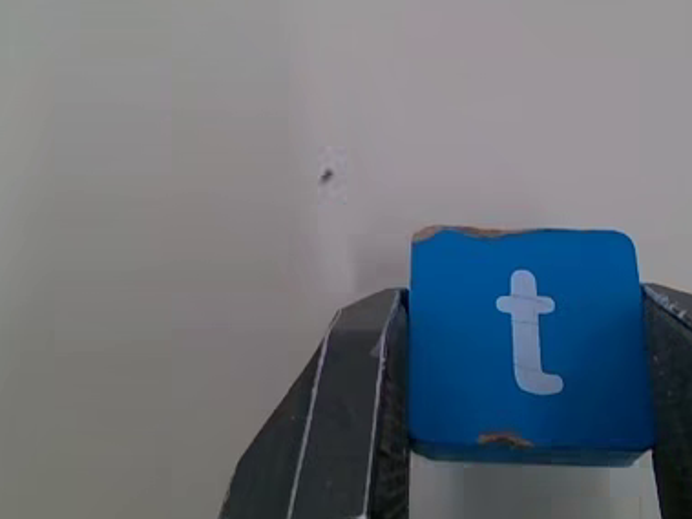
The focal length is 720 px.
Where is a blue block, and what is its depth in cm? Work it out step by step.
Pixel: (528, 368)
Edge pixels: (531, 231), (531, 461)
Size in pixels = 461 − 231 = 230 px
Actual size ≈ 3.3 cm
Depth = focal length × actual size / size in pixels = 720 × 3.3 / 230 = 10.3 cm
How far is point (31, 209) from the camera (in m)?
0.12
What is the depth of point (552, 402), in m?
0.09
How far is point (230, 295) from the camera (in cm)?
11.5
